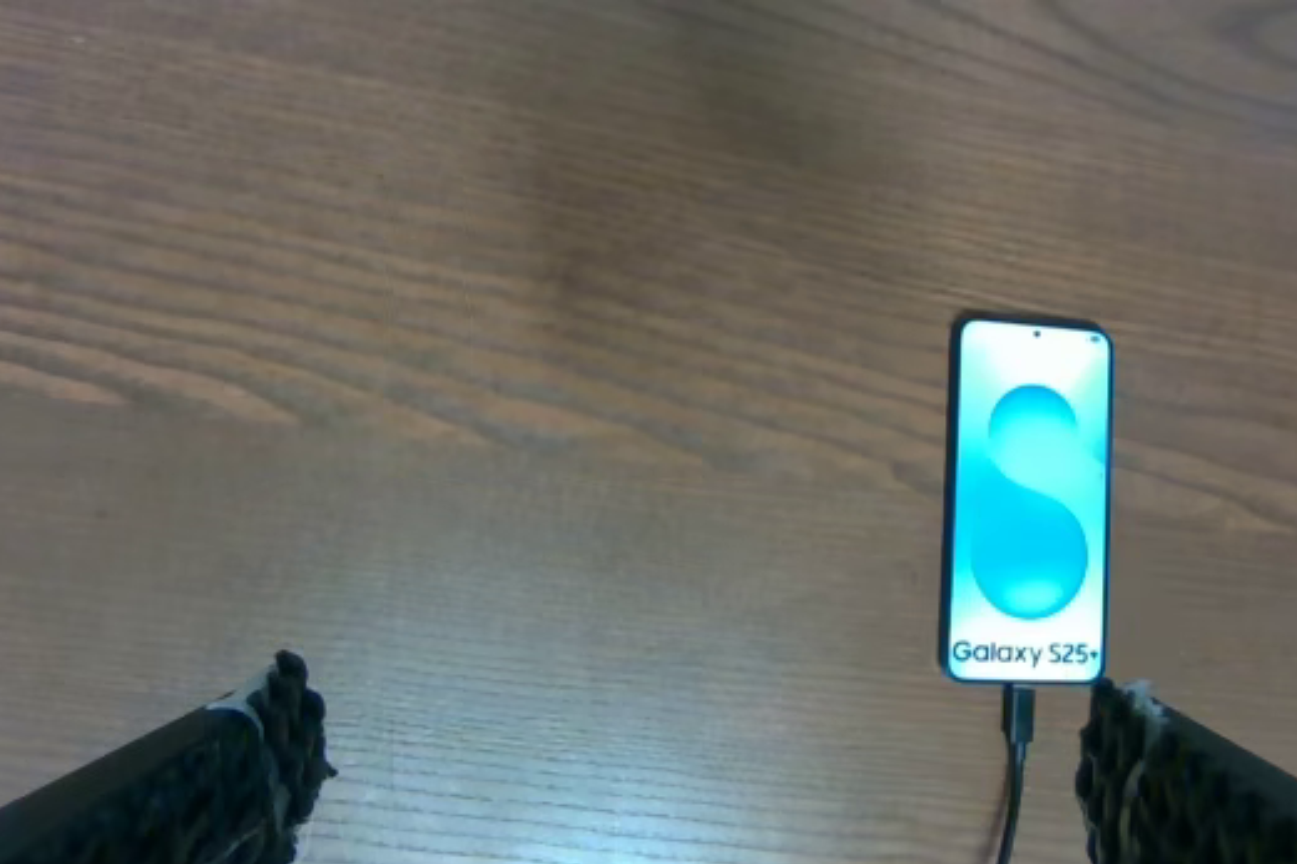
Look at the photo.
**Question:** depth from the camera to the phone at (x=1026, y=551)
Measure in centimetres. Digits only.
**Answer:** 35.1

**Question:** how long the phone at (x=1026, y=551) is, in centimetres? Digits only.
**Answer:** 15.8

